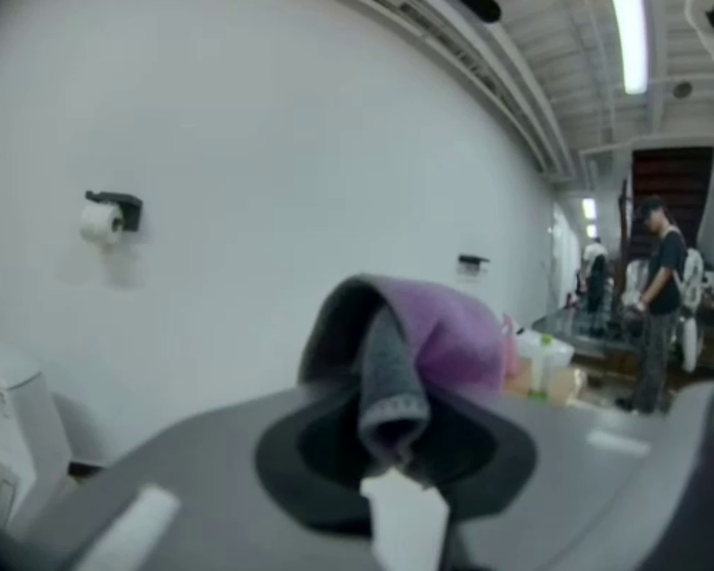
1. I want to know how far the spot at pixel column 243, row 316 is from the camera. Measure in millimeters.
The estimated depth of the spot at pixel column 243, row 316 from the camera is 735mm.
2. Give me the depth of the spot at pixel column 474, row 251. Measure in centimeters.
The spot at pixel column 474, row 251 lies at roughly 137.8cm from the camera.
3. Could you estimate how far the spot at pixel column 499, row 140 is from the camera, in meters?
Along the camera's viewing axis, the spot at pixel column 499, row 140 is 1.488m out.
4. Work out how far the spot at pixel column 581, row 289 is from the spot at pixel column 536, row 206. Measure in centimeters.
Measured in 3D, the distance from the spot at pixel column 581, row 289 to the spot at pixel column 536, row 206 is 381.0cm.
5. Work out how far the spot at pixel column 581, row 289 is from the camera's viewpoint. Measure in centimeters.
The spot at pixel column 581, row 289 has a depth from the camera of 365.4cm.
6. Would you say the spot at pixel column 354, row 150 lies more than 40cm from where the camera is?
Yes.
